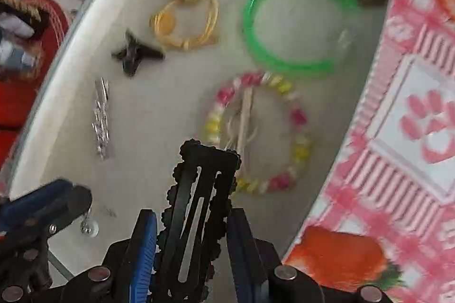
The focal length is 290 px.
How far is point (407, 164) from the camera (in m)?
0.138
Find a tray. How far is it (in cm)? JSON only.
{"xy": [156, 110], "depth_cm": 20.2}
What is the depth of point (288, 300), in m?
0.066
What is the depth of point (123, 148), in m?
0.210
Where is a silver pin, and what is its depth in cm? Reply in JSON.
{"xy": [101, 86], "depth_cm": 21.8}
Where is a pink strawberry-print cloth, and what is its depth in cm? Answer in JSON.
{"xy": [425, 116], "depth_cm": 13.5}
